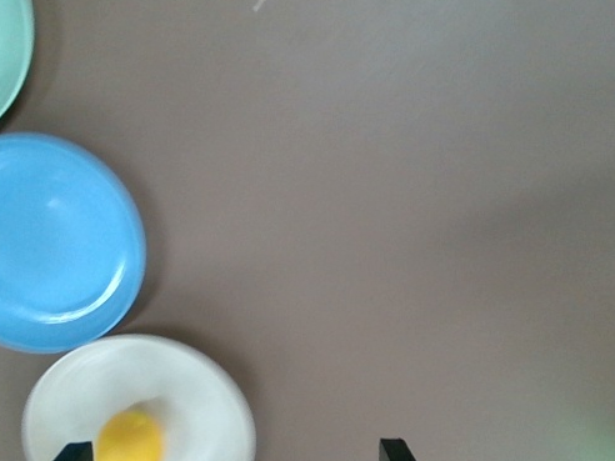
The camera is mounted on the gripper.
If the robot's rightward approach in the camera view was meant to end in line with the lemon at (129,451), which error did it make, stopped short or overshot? Overshot
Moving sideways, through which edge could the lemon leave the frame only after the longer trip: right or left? Right
